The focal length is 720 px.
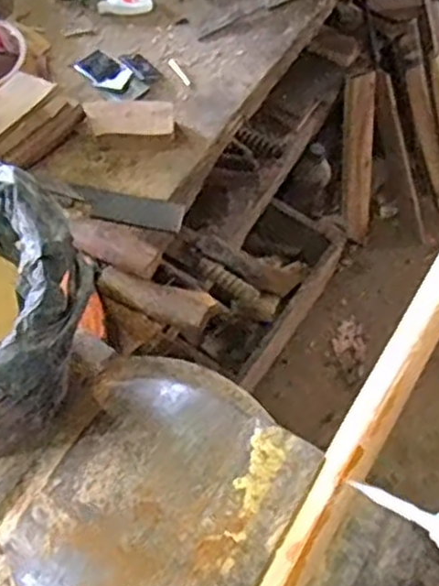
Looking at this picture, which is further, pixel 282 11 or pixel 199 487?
pixel 282 11

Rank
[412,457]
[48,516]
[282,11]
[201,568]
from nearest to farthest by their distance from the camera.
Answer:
1. [201,568]
2. [48,516]
3. [282,11]
4. [412,457]

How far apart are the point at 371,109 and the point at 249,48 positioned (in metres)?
0.587

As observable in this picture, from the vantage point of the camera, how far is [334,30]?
129.0 centimetres

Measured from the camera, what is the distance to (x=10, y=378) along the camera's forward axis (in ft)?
1.085

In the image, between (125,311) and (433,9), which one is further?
(433,9)

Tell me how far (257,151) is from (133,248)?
60.6cm

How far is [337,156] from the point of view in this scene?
1.421 meters

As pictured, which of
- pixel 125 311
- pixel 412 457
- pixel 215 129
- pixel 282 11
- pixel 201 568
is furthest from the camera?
pixel 412 457

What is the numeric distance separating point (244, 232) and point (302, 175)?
10.63 inches

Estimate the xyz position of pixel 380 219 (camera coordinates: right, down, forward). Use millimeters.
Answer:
(361, -165, 1606)

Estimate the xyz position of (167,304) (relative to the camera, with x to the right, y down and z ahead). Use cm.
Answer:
(-4.6, 1.0, 65.0)

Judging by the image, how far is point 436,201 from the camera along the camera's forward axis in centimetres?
154.9

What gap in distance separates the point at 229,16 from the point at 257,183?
1.295 feet

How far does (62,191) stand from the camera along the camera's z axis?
2.329ft

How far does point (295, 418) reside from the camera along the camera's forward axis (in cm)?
143.8

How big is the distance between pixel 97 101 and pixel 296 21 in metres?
0.280

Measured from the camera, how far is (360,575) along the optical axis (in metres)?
0.370

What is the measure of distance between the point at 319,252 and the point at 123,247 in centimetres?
73.6

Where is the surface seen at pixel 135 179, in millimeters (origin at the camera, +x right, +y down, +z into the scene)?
(-85, -116, 725)

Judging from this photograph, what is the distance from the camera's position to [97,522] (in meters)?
0.389

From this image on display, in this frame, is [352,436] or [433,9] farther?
[433,9]

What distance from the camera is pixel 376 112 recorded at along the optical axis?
136.4cm
